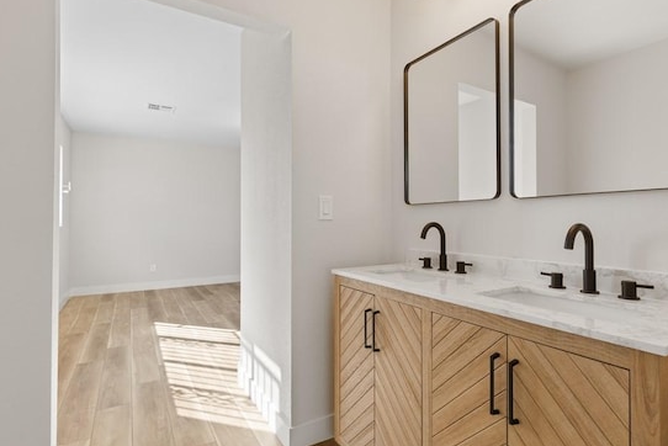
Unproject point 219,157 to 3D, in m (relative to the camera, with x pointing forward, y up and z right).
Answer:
(6.85, 1.23, -2.12)

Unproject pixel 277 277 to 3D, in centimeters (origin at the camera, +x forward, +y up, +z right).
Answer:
(205, -30, -31)

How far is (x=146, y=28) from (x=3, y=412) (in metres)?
2.45

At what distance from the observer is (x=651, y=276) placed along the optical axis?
1147 mm

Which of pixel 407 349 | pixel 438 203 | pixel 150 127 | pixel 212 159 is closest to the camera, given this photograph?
pixel 407 349

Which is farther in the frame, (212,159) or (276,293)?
(212,159)

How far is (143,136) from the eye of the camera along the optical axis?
602 cm

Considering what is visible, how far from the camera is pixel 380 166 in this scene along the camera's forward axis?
7.19 ft

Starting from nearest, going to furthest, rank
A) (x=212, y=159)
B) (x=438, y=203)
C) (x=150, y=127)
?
1. (x=438, y=203)
2. (x=150, y=127)
3. (x=212, y=159)

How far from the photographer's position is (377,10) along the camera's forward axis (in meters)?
2.16

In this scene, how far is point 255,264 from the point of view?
7.84 ft

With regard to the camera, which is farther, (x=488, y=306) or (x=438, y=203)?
(x=438, y=203)

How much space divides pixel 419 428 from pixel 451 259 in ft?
2.64

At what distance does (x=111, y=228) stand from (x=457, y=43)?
236 inches

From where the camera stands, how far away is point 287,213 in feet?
6.24

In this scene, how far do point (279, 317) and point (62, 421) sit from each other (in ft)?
4.51

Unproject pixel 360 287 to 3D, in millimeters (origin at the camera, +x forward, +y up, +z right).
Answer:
(1706, -301, 125)

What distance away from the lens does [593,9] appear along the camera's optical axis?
4.24ft

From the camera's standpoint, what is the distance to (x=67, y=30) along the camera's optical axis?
263 centimetres

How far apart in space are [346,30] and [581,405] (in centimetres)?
199

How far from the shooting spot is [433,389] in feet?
4.27

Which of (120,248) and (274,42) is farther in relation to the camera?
(120,248)

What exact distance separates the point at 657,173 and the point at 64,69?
4270 mm
